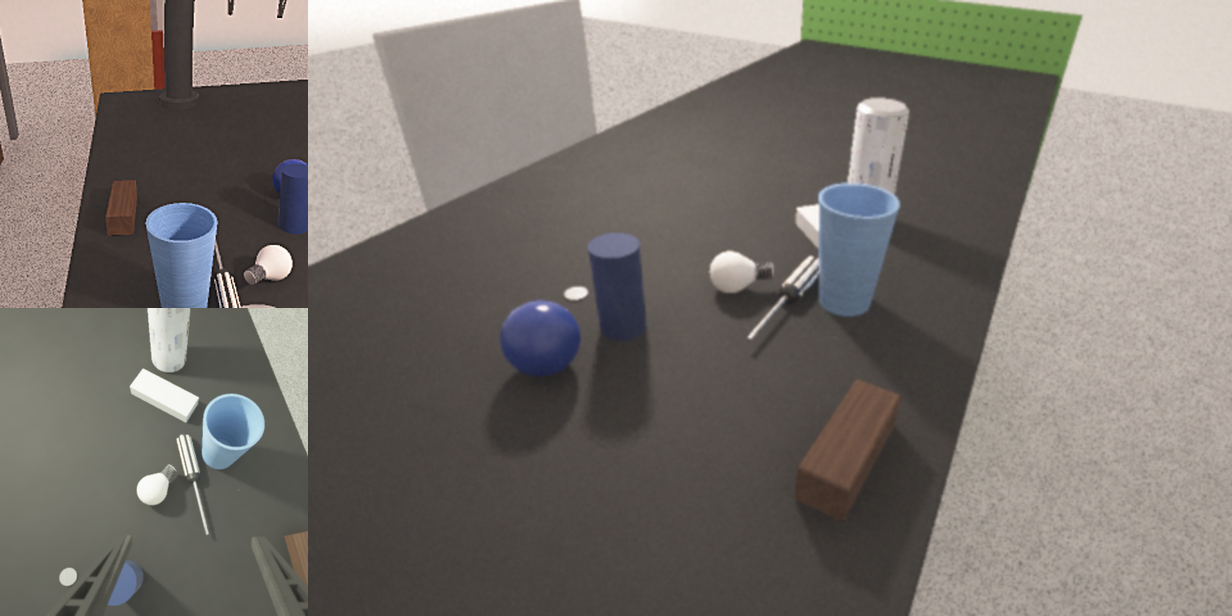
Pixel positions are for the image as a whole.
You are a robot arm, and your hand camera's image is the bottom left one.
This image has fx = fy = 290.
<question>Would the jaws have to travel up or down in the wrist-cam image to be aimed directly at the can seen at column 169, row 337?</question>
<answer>Up.</answer>
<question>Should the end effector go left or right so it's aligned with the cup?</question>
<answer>Right.</answer>
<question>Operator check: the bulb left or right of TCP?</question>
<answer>Left.</answer>
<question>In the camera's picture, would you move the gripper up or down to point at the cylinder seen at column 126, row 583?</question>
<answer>Down.</answer>
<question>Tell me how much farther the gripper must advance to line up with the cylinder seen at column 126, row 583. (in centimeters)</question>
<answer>14.3 centimeters.</answer>
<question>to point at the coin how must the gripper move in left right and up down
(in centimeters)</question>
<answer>Left by 14.9 centimeters, down by 15.9 centimeters.</answer>
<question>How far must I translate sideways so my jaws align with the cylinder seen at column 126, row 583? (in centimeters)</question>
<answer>Left by 6.3 centimeters.</answer>
